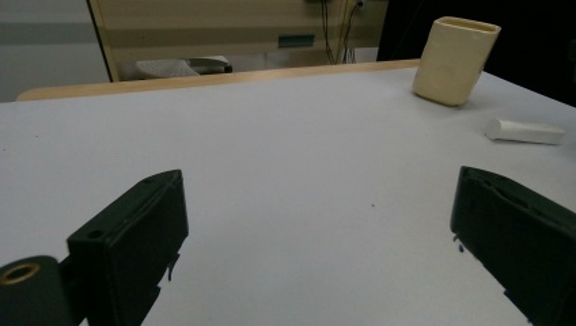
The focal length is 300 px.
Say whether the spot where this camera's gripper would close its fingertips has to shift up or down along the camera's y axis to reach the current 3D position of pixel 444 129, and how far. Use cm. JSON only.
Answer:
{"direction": "up", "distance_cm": 5.2}

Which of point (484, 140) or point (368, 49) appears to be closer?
point (484, 140)

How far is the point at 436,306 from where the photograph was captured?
0.625 feet

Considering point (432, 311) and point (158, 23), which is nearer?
point (432, 311)

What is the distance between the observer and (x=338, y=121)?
38.2 centimetres

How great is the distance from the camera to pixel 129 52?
4.194 feet

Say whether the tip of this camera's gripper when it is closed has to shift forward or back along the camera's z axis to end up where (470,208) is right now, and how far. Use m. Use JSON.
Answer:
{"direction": "back", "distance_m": 0.031}

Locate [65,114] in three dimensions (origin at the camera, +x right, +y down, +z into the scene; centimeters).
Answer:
(-26.2, -5.7, 34.4)

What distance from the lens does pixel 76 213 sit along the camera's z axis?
0.748 feet

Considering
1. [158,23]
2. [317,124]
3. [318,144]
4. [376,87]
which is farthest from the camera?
[158,23]

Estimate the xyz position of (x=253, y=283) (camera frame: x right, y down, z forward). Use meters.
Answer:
(-0.023, 0.079, 0.194)

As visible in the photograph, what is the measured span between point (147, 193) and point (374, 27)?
1898 mm

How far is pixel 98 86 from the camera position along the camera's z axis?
0.43 m

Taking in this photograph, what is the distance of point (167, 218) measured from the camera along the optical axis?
79 mm

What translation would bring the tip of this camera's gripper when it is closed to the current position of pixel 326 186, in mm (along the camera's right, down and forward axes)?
(26, 15, 164)

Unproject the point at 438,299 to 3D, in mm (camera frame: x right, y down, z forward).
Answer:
(99, 91, 195)

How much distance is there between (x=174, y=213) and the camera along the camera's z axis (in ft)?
0.27

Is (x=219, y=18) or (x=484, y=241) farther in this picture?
(x=219, y=18)

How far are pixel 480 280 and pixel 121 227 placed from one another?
9.30 inches

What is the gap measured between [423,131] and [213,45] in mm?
1280

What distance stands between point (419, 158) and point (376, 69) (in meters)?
0.31

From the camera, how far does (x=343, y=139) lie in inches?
13.71

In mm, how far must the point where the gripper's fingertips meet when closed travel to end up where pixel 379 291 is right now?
125

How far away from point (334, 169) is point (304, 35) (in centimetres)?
145.6

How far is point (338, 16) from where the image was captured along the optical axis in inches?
62.43

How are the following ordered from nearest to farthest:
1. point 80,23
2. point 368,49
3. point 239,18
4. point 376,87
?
point 376,87
point 80,23
point 239,18
point 368,49

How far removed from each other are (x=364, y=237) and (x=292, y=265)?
0.06 metres
